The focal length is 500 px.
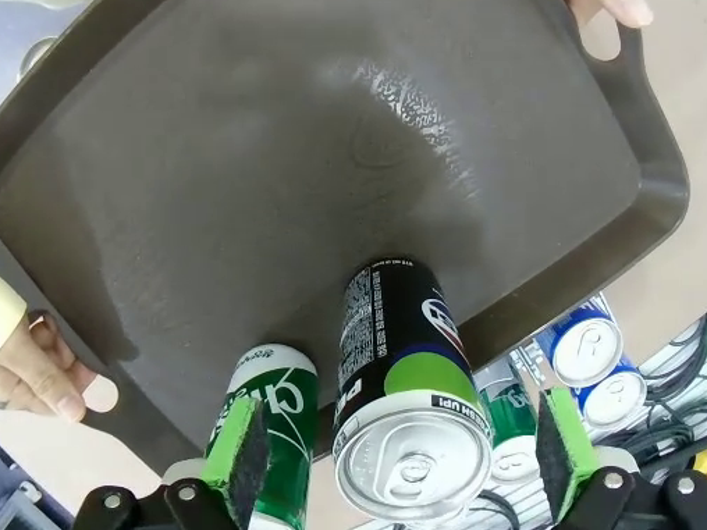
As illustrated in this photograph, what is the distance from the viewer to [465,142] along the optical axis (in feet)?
0.821

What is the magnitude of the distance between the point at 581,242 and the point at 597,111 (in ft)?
0.244

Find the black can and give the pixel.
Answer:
[401,384]

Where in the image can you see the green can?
(276, 447)

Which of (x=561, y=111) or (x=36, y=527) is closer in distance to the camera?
(x=561, y=111)

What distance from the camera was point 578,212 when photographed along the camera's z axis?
264mm

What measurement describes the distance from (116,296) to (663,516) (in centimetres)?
29.1

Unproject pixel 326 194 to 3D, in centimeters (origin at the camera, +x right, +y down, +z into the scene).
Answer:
(-1.4, -3.7, 26.0)

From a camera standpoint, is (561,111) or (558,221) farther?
(558,221)

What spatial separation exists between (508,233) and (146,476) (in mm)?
514

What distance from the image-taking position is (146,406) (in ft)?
1.024

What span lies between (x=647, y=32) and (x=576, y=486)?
1.374 ft

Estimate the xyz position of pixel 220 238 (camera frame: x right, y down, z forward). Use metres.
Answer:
(-0.072, -0.014, 0.268)

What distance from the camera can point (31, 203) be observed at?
0.260 metres

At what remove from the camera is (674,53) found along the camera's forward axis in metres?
0.360

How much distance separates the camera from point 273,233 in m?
0.267

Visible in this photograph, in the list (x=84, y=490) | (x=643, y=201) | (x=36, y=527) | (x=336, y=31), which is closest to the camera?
(x=336, y=31)

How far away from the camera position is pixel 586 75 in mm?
235

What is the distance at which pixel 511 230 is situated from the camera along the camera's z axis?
268 mm
